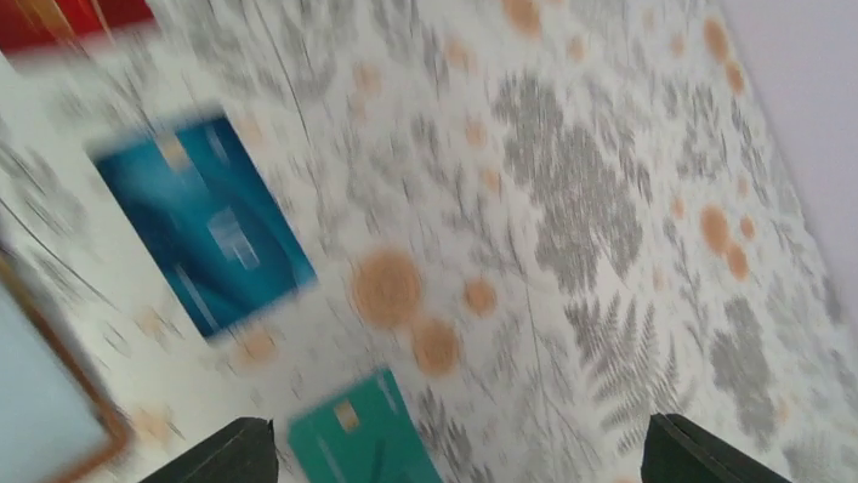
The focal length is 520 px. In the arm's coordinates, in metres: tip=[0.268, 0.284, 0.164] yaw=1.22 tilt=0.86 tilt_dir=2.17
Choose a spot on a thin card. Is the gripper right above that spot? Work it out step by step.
Thin card: pixel (192, 194)
Going straight down, the gripper lands at: (271, 408)
Gap right in the image ≈ -0.039 m
Gap up in the image ≈ 0.085 m
Image right, in the arm's axes = (cos(yaw), sin(yaw)) = (cos(1.22), sin(1.22)) = (0.344, 0.939)
Image up, in the arm's axes = (-sin(yaw), cos(yaw)) = (-0.939, 0.344)
Move = gap right × image right + gap up × image up = -0.039 × (0.344, 0.939) + 0.085 × (-0.939, 0.344) = (-0.093, -0.007) m
Goal = tip + move = (0.268, 0.284) + (-0.093, -0.007) = (0.175, 0.277) m
Length of the move = √((-0.093)² + (-0.007)²) = 0.093 m
Lined up (within 0.02 m)? 0.093 ≥ 0.02, so no
